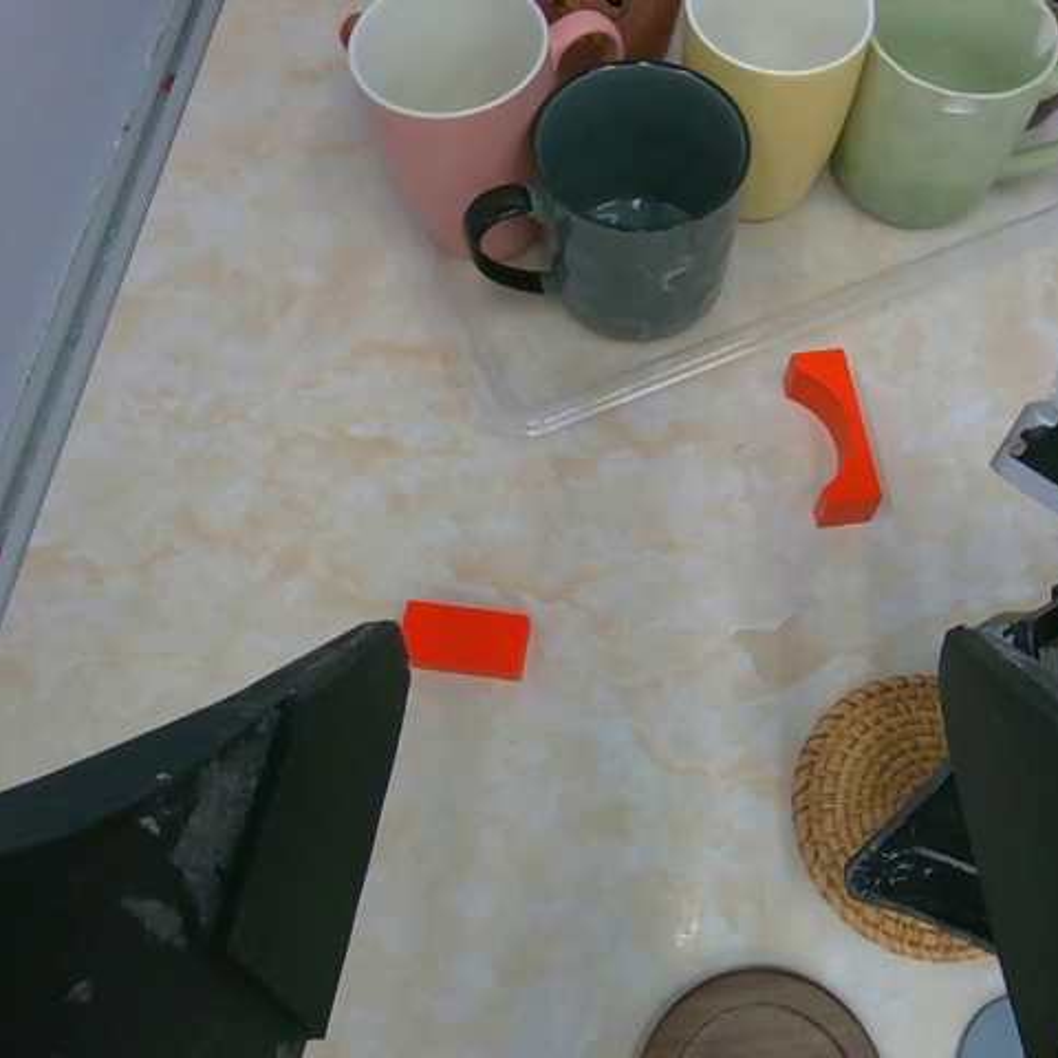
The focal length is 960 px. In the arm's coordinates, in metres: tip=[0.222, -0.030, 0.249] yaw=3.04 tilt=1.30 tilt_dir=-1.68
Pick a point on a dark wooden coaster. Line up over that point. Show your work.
Dark wooden coaster: pixel (757, 1012)
Going straight down, the gripper lands at: (647, 841)
Offset right in the image ≈ 0.039 m
Offset up in the image ≈ -0.059 m
Image right, in the arm's axes = (cos(yaw), sin(yaw)) = (cos(3.04), sin(3.04)) = (-0.995, 0.101)
Image up, in the arm's axes = (-sin(yaw), cos(yaw)) = (-0.101, -0.995)
Move = offset right * image right + offset up * image up = 0.039 * (-0.995, 0.101) + (-0.059) * (-0.101, -0.995) = (-0.033, 0.063) m
New position = tip + move = (0.222, -0.030) + (-0.033, 0.063) = (0.189, 0.033) m
Length of the move = sqrt((-0.033)^2 + 0.063^2) = 0.071 m
Lined up before the move (within 0.02 m)? 0.071 >= 0.02, so no
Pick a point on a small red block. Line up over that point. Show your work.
Small red block: pixel (466, 640)
Going straight down, the gripper lands at: (647, 841)
Offset right in the image ≈ -0.074 m
Offset up in the image ≈ 0.075 m
Image right, in the arm's axes = (cos(yaw), sin(yaw)) = (cos(3.04), sin(3.04)) = (-0.995, 0.101)
Image up, in the arm's axes = (-sin(yaw), cos(yaw)) = (-0.101, -0.995)
Move = offset right * image right + offset up * image up = -0.074 * (-0.995, 0.101) + 0.075 * (-0.101, -0.995) = (0.066, -0.082) m
New position = tip + move = (0.222, -0.030) + (0.066, -0.082) = (0.288, -0.112) m
Length of the move = sqrt(0.066^2 + (-0.082)^2) = 0.105 m
Lined up before the move (within 0.02 m)? 0.105 >= 0.02, so no
